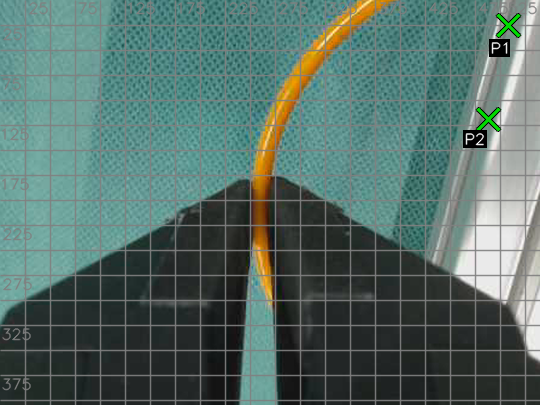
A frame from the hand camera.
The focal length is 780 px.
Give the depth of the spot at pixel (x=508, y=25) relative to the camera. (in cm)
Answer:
17.0 cm
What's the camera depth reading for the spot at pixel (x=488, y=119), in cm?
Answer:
17.3 cm
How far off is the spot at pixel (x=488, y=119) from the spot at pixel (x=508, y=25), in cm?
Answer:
2.1 cm
